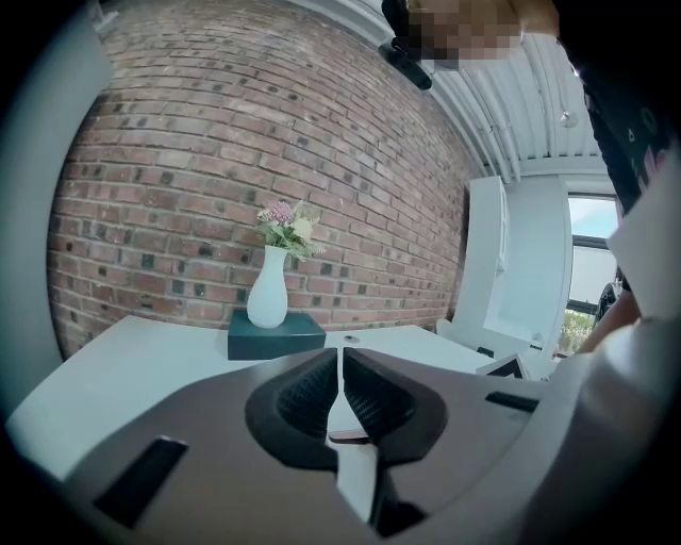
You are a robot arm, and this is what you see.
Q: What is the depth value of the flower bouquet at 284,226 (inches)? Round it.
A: 14
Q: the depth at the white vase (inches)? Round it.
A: 15
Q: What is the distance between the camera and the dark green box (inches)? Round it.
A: 16
